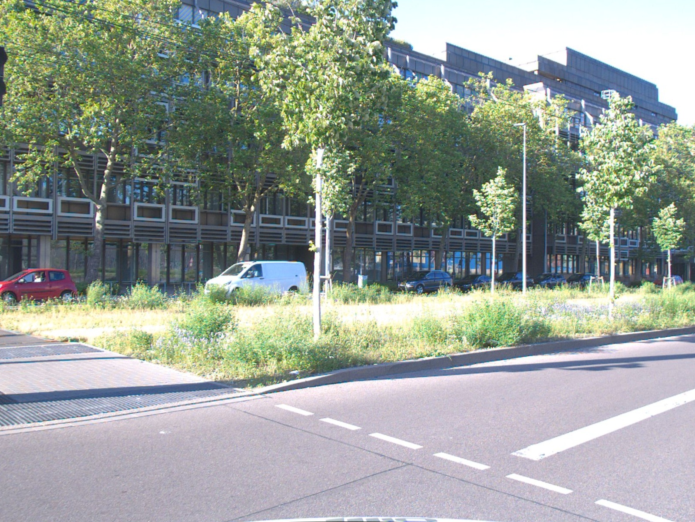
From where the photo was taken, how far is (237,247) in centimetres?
5622

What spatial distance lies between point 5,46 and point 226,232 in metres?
44.9

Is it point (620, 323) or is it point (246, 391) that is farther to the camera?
point (620, 323)

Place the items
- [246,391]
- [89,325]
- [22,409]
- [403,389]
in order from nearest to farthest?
[22,409] < [246,391] < [403,389] < [89,325]

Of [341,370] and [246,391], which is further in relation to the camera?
[341,370]

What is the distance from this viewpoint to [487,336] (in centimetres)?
1189

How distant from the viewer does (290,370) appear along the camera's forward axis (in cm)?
890

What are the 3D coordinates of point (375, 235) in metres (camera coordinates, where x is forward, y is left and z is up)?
(61.24, -2.44, 2.14)

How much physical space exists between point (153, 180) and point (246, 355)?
39.9m

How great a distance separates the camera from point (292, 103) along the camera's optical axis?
10.9 metres

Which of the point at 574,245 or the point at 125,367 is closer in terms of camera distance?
the point at 125,367

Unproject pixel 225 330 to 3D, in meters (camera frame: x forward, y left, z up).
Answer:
(11.00, 1.91, -1.04)

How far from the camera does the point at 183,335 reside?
10.1 m

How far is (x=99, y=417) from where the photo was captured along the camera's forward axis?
6.36m

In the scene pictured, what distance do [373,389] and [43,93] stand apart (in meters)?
32.2

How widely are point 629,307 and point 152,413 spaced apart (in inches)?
608

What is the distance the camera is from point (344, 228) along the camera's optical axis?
6012 centimetres

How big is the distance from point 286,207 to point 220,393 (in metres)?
48.9

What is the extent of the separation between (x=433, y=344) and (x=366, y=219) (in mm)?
52496

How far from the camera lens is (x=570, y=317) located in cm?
1583

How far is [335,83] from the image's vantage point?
32.8 feet

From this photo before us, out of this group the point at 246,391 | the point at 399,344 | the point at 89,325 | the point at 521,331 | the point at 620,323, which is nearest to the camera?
the point at 246,391

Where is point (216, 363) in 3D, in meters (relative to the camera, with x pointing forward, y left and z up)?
(9.25, 1.73, -1.28)
